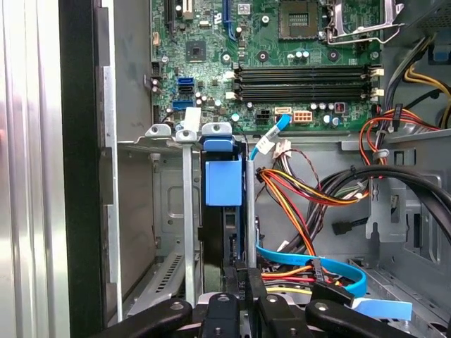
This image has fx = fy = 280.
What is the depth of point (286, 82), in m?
0.30
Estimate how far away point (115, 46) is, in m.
0.23
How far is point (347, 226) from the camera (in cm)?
31.8
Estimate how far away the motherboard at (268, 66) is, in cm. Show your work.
Actual span ≈ 24.1 cm
Endpoints: (151, 66), (378, 66)
Span in the image = 378 - 151 = 227 px
Depth = focal length · actual span / span in the image = 280 · 24.1 / 227 = 29.7 cm
